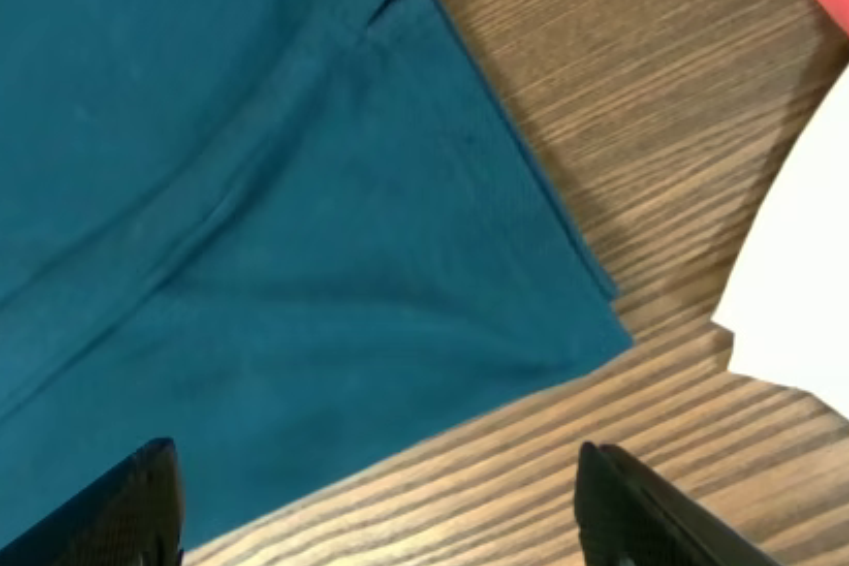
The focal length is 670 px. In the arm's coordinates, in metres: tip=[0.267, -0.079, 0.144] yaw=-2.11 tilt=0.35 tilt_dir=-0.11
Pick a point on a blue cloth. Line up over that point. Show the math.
Blue cloth: pixel (149, 207)
Going straight down, the gripper lands at: (459, 278)
Offset right in the picture ≈ -0.124 m
Offset up in the picture ≈ 0.024 m
Picture right, in the arm's axes = (cos(yaw), sin(yaw)) = (cos(-2.11), sin(-2.11)) = (-0.513, -0.858)
Picture up, in the arm's axes = (-sin(yaw), cos(yaw)) = (0.858, -0.513)
Move = offset right * picture right + offset up * picture up = -0.124 * (-0.513, -0.858) + 0.024 * (0.858, -0.513) = (0.084, 0.094) m
Goal = tip + move = (0.267, -0.079) + (0.084, 0.094) = (0.351, 0.015) m
Length of the move = sqrt(0.084^2 + 0.094^2) = 0.126 m
Lined up before the move (within 0.02 m)? 0.126 >= 0.02, so no
